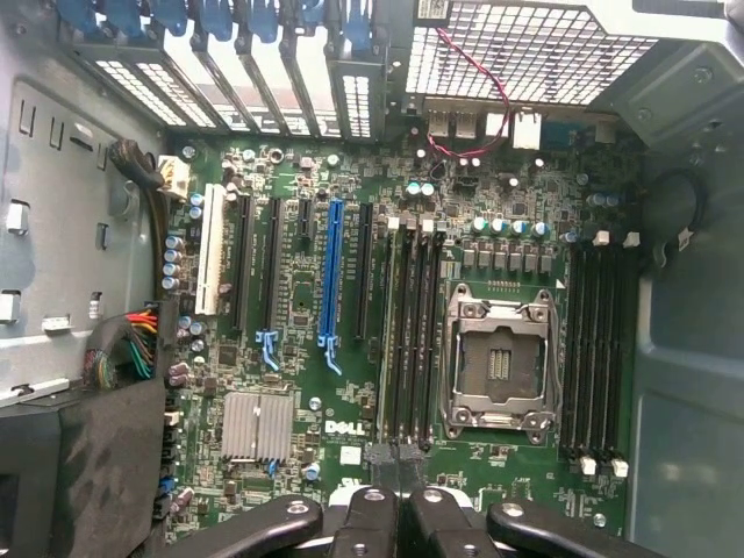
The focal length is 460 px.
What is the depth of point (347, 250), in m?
0.313
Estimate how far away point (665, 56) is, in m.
0.212
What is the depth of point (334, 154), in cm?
31.5
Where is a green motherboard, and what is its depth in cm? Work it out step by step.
Location: (329, 351)
Opposite edges: (180, 337), (632, 338)
Size in the image = sqrt((632 - 180)^2 + (338 - 337)^2) = 452 px
Actual size ≈ 30.6 cm
Depth = focal length * actual size / size in the image = 460 * 30.6 / 452 = 31.1 cm
